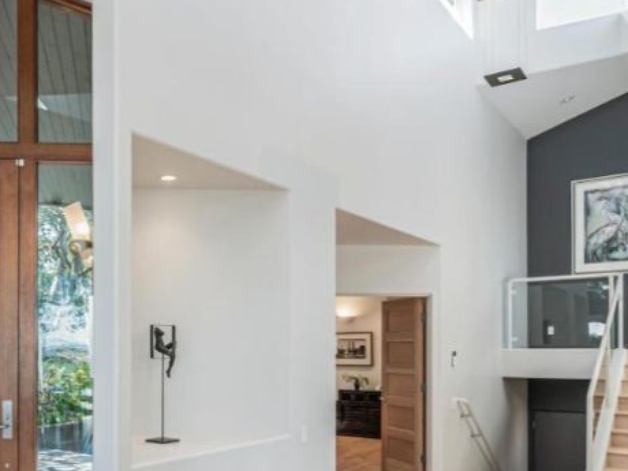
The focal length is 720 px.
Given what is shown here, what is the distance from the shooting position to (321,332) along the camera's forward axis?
534 cm

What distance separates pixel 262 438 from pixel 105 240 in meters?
1.90

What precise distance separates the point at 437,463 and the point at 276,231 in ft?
13.9

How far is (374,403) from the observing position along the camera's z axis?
13.4 metres

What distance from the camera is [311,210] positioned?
5.33m

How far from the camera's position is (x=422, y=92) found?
8.17m

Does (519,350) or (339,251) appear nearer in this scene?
(339,251)

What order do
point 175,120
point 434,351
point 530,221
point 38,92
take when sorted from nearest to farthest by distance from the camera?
point 175,120
point 38,92
point 434,351
point 530,221

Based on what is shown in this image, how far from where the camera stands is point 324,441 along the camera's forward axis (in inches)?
208

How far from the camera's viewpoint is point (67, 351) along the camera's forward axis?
14.8 feet

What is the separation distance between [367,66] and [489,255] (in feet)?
14.5

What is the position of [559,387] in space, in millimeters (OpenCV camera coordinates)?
(3683, 2452, 11982)

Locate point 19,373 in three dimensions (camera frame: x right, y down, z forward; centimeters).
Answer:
(-191, 89, 432)

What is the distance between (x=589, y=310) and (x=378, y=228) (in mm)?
3909

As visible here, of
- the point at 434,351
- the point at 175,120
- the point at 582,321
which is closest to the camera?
the point at 175,120

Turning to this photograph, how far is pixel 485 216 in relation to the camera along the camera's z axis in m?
10.3

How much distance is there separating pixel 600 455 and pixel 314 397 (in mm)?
3780

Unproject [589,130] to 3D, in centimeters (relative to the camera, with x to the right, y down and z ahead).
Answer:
(393, -143, 1228)

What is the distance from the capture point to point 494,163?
433 inches

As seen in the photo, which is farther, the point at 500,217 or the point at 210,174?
the point at 500,217

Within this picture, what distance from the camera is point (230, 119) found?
4.44 m

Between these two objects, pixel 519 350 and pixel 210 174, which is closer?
pixel 210 174

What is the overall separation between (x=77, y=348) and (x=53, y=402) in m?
0.39
